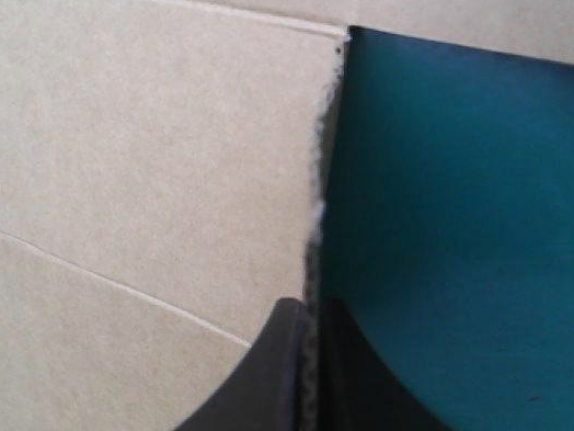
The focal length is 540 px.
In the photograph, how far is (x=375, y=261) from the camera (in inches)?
5.93

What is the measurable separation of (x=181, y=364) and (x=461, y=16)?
147 millimetres

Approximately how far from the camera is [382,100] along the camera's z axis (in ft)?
0.44

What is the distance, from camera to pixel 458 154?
130mm

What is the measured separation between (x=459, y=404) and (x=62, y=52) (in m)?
0.16

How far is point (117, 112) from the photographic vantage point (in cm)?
17.3

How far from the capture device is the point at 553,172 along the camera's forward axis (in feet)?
0.40

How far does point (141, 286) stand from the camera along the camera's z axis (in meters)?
0.19

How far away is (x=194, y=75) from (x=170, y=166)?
0.101ft

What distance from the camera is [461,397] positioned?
0.15 metres

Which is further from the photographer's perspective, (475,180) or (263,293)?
(263,293)

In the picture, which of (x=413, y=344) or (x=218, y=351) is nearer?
(x=413, y=344)

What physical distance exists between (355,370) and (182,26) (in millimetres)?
109

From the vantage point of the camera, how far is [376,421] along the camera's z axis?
0.244 ft

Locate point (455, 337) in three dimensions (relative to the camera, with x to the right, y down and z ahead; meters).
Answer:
(0.046, 0.033, 0.148)

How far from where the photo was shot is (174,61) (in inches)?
6.20

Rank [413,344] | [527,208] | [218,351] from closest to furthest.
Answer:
1. [527,208]
2. [413,344]
3. [218,351]

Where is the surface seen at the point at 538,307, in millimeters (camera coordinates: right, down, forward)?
(63, 23, 135)

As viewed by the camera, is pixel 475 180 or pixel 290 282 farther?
pixel 290 282

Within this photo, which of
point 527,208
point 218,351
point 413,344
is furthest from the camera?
point 218,351

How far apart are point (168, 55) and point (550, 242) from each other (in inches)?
4.52

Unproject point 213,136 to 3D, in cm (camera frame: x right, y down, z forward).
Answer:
(-2.2, -2.3, 16.0)
